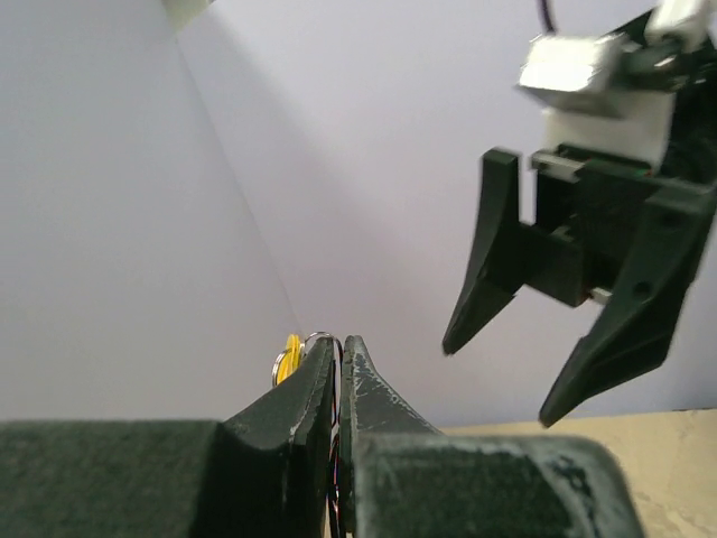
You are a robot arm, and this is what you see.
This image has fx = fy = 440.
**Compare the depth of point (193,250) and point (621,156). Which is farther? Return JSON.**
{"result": "point (193,250)"}

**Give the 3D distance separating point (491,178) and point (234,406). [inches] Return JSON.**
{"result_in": 26.9}

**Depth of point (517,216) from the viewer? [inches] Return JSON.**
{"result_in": 10.0}

